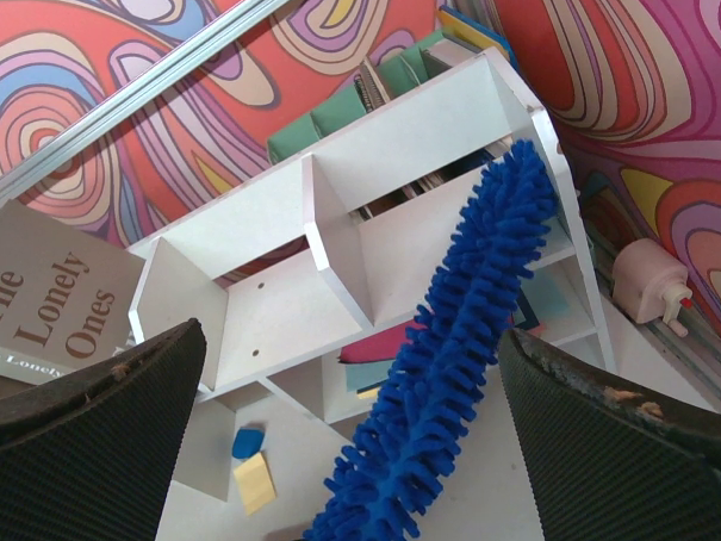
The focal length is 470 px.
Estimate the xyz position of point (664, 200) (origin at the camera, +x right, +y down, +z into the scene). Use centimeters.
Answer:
(31.6, -7.2, 49.1)

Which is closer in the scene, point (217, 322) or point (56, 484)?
point (56, 484)

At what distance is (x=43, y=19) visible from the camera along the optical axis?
60.0 centimetres

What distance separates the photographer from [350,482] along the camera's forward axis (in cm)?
29.9

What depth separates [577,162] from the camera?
644 mm

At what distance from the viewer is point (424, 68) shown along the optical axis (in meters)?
0.70

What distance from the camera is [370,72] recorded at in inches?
24.92

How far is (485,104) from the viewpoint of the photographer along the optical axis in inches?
17.07

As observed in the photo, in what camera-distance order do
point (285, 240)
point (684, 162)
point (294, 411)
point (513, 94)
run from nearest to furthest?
point (513, 94)
point (684, 162)
point (285, 240)
point (294, 411)

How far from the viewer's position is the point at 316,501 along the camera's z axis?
62.5 centimetres

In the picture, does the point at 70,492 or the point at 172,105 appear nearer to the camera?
the point at 70,492

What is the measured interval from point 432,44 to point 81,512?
74.1 centimetres

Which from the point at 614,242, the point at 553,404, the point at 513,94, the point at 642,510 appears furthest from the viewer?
the point at 614,242

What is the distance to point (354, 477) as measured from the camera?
0.30 m

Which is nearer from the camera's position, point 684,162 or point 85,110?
point 684,162

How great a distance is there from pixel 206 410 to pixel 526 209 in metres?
0.60

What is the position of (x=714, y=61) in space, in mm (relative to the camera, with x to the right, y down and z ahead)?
(245, -145, 329)

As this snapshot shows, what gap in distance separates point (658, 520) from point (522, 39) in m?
0.63

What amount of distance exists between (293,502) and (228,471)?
0.14 meters

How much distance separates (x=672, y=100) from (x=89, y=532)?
18.59 inches

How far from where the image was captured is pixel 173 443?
4.91 inches

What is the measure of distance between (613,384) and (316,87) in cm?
71.3

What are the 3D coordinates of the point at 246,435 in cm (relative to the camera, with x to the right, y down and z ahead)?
(-18.0, 25.9, 73.1)
